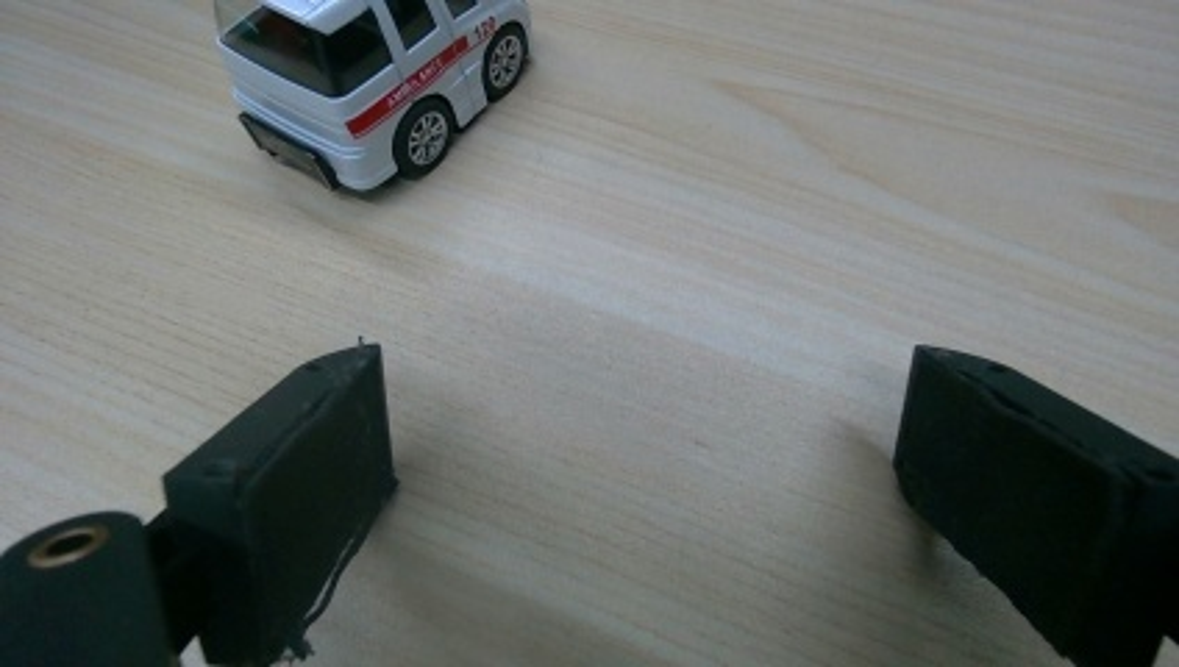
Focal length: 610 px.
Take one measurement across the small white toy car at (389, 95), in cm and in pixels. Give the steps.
True size: about 5.6 cm
Opposite edges: (234, 95), (504, 95)
Apparent size = 504 - 234 = 270 px
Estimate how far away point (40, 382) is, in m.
0.11
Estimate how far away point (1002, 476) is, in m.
0.07
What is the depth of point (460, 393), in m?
0.11
